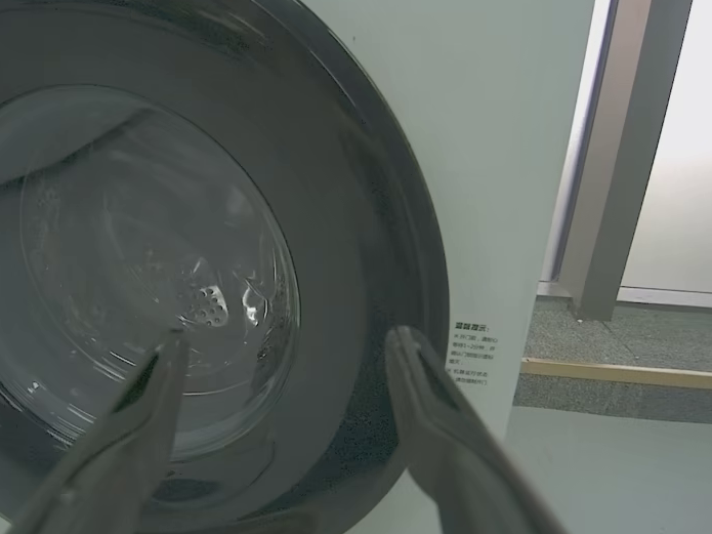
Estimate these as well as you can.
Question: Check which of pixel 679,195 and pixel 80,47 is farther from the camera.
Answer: pixel 679,195

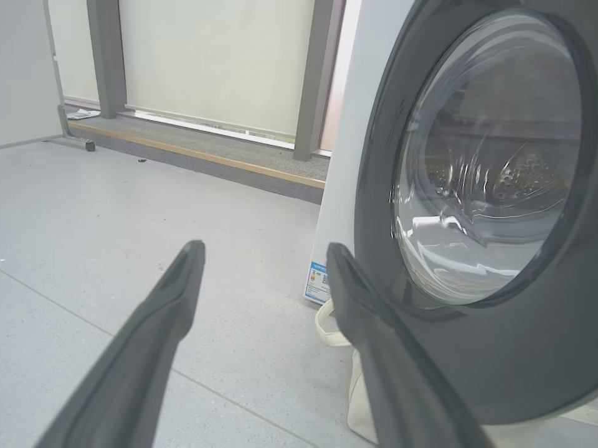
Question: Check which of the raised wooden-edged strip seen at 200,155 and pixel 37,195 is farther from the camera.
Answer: raised wooden-edged strip seen at 200,155

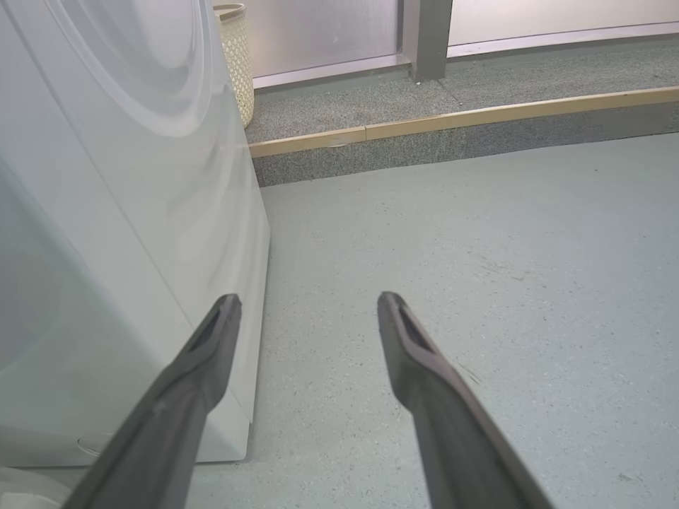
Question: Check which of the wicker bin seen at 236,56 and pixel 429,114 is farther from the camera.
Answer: pixel 429,114

